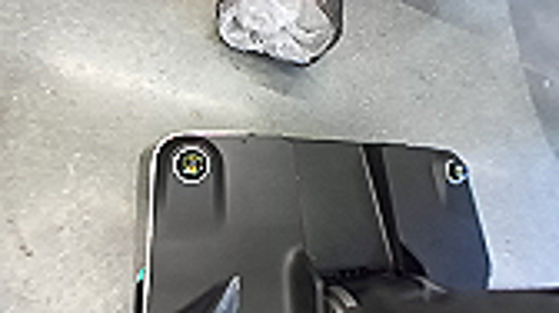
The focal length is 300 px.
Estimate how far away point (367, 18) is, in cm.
105.3
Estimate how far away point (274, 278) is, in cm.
44.7
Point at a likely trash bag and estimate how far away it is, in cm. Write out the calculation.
Position in the image: (274, 31)
Edge pixels: (221, 33), (337, 33)
Span in the image = 337 - 221 = 116 px
True span ≈ 28.8 cm
Distance = focal length × true span / span in the image = 300 × 28.8 / 116 = 74.5 cm
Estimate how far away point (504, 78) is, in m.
1.287
